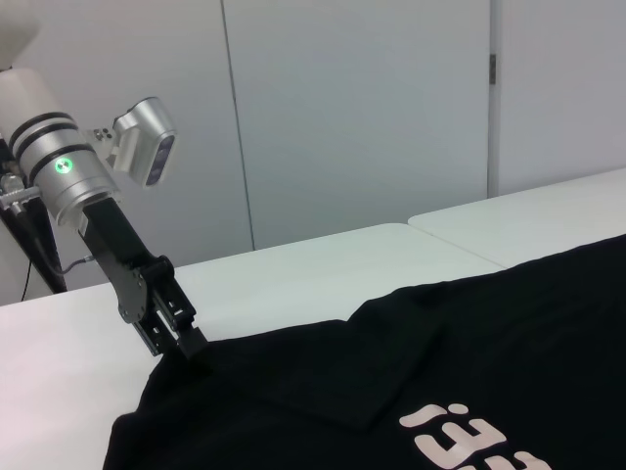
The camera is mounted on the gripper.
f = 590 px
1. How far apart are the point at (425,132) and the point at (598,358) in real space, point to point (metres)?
0.531
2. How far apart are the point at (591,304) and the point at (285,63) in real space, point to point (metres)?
0.551
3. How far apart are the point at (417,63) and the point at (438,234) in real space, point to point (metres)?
0.278
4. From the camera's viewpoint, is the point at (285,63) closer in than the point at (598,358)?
no
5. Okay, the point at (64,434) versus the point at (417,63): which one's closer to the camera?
point at (64,434)
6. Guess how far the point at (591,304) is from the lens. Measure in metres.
0.543
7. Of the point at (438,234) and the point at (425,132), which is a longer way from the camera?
point at (425,132)
